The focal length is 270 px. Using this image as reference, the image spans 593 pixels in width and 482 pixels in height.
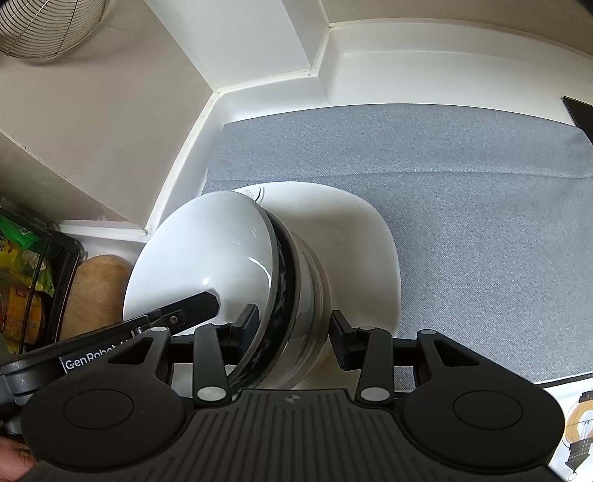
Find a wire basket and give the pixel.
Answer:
(48, 26)

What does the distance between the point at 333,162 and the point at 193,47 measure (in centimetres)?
23.6

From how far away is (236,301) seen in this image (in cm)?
17.5

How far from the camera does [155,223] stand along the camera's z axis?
10.90 inches

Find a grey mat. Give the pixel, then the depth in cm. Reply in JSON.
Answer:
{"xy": [463, 193], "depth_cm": 22.3}

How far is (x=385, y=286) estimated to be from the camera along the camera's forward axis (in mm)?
178

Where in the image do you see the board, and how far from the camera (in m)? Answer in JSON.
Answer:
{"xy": [96, 296], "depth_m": 0.330}

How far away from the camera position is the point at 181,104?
11.58 inches

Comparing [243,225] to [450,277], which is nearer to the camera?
[243,225]

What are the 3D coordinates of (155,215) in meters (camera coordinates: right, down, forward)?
(-0.154, -0.036, 0.280)

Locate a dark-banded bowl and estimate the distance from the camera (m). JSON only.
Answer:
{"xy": [283, 267], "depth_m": 0.116}

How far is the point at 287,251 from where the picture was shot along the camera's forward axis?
0.397 feet

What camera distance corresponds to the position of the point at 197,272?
17.2 cm

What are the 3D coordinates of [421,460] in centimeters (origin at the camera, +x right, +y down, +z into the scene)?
(2.3, 3.9, 3.5)

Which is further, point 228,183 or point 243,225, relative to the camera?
point 228,183

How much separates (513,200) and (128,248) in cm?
45.2

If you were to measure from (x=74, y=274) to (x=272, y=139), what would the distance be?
16.54 inches

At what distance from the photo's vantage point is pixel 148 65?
0.231 meters

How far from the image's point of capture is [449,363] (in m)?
0.072

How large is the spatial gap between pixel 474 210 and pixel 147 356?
26.1cm

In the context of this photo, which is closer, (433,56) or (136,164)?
(136,164)
